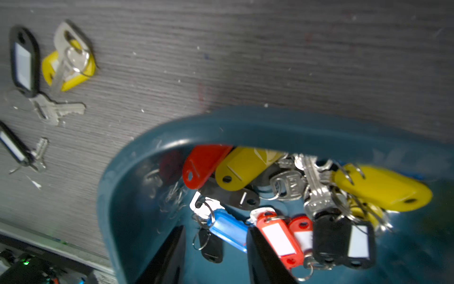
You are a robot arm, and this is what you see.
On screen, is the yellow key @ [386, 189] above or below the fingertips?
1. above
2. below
1

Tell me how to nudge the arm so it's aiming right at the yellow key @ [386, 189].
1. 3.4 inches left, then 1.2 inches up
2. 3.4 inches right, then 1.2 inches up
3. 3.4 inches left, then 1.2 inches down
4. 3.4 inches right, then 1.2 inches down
2

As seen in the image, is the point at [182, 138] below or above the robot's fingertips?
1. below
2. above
2

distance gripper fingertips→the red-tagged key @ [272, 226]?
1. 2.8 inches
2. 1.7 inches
2

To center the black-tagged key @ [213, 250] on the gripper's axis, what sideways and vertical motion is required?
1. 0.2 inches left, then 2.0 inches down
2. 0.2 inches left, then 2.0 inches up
1

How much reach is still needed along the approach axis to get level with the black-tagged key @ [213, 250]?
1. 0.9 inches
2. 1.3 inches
1

